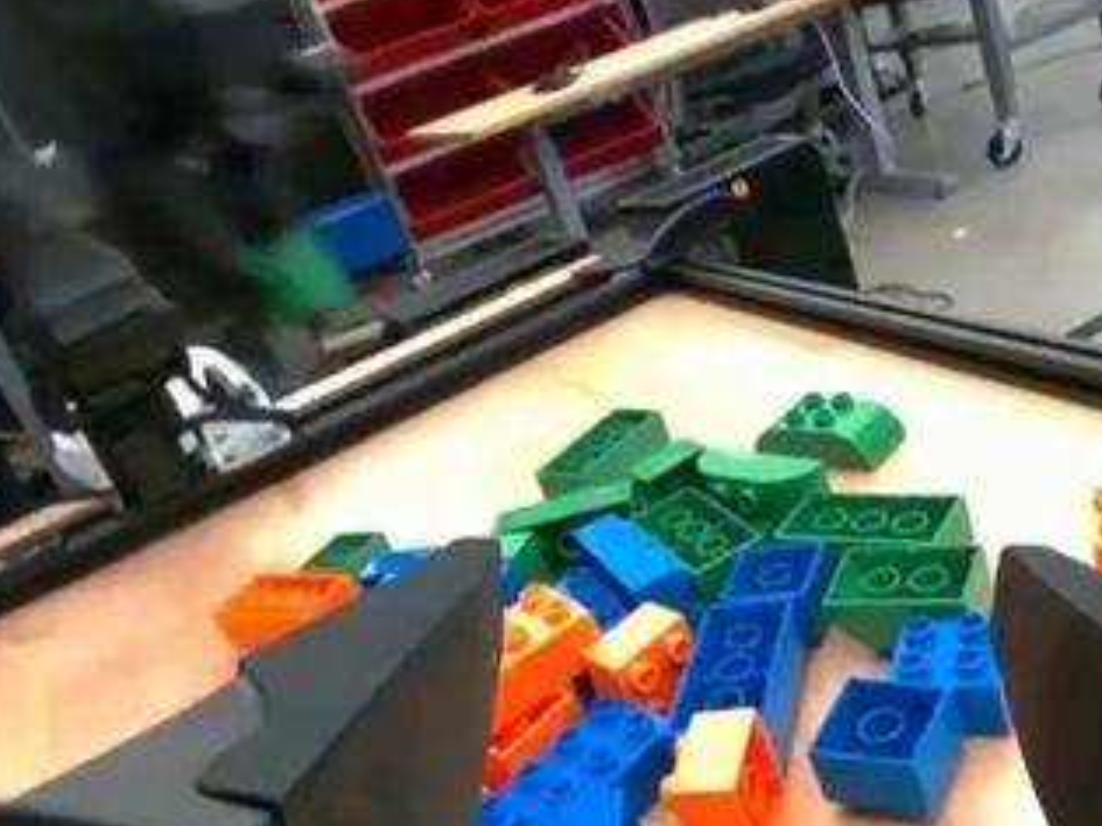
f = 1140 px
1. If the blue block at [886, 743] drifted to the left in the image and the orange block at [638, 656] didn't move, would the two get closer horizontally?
yes
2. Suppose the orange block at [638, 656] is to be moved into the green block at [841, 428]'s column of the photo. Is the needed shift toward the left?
no
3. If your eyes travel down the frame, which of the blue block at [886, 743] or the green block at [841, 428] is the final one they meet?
the blue block
